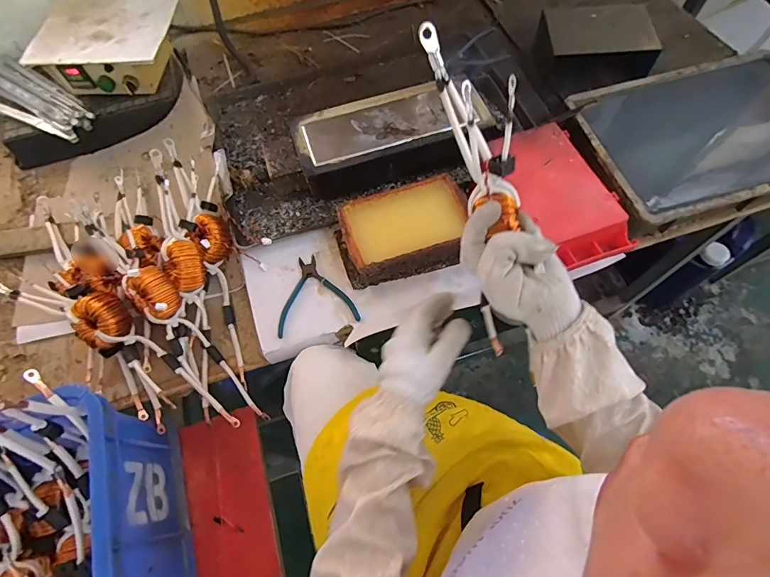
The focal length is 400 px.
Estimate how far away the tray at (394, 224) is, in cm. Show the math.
Edge pixels: (339, 248), (466, 211)
True span across the view: about 21.6 cm
Apparent span = sqrt((466 - 339)^2 + (248 - 211)^2) = 132 px
Distance = focal length * true span / apparent span = 400 * 21.6 / 132 = 65.5 cm
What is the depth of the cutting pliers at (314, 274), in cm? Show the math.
Edge pixels: (314, 255), (280, 338)
True span across the view: about 14.7 cm
Apparent span = sqrt((314 - 280)^2 + (338 - 255)^2) = 90 px
Distance = focal length * true span / apparent span = 400 * 14.7 / 90 = 65.3 cm
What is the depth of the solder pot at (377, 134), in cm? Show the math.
Edge pixels: (300, 164), (448, 122)
True span across the view: about 28.1 cm
Apparent span = sqrt((448 - 300)^2 + (164 - 122)^2) = 154 px
Distance = focal length * true span / apparent span = 400 * 28.1 / 154 = 73.0 cm
